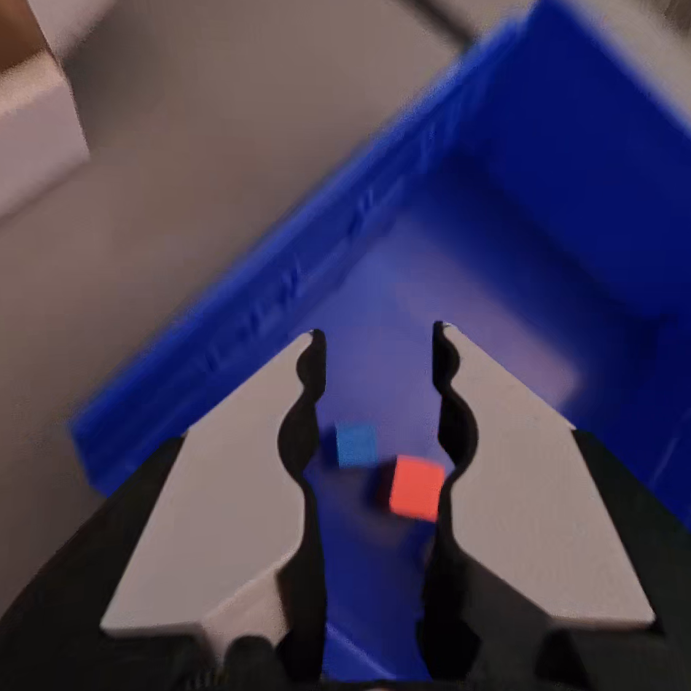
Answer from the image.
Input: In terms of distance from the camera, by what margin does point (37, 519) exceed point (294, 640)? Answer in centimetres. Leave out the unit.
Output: 4.8
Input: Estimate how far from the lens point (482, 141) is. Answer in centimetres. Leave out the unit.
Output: 31.4
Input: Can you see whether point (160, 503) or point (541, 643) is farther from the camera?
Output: point (160, 503)
